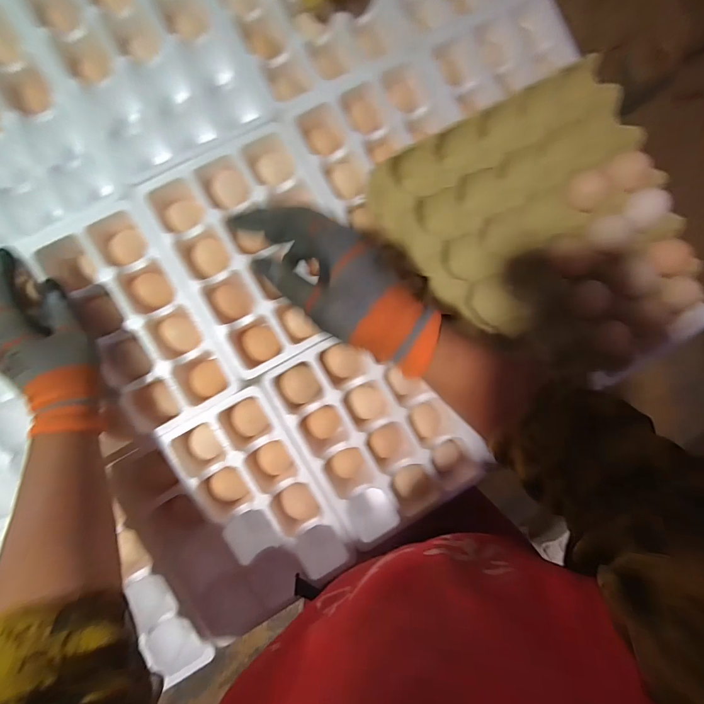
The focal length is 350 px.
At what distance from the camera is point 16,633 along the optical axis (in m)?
0.22

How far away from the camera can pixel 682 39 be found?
1081mm

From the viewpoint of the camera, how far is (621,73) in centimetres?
119.5

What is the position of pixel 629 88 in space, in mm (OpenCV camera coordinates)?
(958, -910, 1220)

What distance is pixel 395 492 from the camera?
17.16 inches

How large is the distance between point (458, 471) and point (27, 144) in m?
0.61

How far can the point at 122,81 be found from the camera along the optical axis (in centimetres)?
38.9

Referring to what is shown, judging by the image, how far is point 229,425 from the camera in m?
0.42

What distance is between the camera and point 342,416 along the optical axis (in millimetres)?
415

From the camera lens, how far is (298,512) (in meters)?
0.43

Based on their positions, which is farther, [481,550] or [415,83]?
[415,83]

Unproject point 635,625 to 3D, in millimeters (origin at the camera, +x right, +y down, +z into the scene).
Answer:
(122, 118, 152)

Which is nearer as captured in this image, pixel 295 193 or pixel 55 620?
pixel 55 620

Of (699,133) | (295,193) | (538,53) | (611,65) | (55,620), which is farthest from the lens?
(699,133)

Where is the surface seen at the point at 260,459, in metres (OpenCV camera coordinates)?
(-0.111, 0.131, 0.428)

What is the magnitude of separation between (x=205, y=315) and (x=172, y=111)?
0.23 m

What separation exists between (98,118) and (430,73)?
38.8cm

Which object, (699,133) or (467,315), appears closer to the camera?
(467,315)

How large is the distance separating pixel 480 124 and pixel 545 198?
9.9cm

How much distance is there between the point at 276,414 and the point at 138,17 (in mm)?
468

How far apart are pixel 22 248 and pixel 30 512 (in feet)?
0.89

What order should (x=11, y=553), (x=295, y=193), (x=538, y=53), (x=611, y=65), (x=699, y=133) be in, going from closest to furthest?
1. (x=11, y=553)
2. (x=295, y=193)
3. (x=538, y=53)
4. (x=611, y=65)
5. (x=699, y=133)

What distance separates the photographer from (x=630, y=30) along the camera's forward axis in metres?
1.11
